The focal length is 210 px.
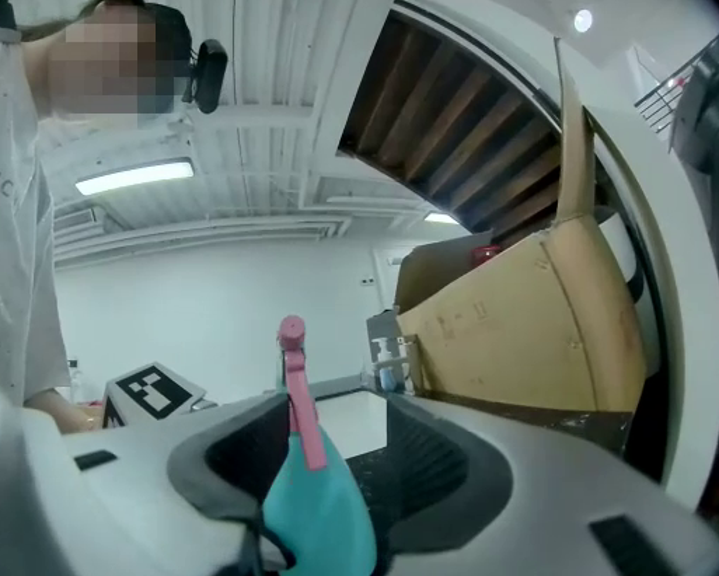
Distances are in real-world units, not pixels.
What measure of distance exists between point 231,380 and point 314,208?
2.179 m

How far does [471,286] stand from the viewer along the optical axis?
0.384m

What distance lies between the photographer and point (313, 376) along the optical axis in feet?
7.676

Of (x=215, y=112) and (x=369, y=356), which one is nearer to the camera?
(x=215, y=112)

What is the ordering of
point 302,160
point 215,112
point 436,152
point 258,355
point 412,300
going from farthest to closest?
point 258,355, point 302,160, point 436,152, point 215,112, point 412,300

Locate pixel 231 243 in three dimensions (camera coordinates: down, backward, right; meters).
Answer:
(-0.584, -2.386, -1.610)

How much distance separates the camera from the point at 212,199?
205.4 cm

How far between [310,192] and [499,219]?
1.971m

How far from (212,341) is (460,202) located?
118.11 inches

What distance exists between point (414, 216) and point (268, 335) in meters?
2.554

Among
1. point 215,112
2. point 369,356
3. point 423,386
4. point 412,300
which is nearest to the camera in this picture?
point 423,386

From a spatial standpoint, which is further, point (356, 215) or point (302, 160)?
point (356, 215)

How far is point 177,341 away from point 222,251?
121.6cm

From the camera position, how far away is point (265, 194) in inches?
89.05

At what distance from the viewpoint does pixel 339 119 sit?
1391mm

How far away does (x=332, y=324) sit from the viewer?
2.596 m

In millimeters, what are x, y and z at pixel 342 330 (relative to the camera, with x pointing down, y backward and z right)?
(530, -2623, -208)

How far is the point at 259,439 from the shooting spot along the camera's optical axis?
2.63 inches

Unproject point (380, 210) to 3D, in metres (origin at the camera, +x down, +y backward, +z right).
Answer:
(-1.005, -2.686, 0.283)

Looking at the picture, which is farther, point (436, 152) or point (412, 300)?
point (436, 152)

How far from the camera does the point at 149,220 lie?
6.268ft

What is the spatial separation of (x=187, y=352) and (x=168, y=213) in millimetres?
1730

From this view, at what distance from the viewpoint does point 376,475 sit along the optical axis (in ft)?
0.740
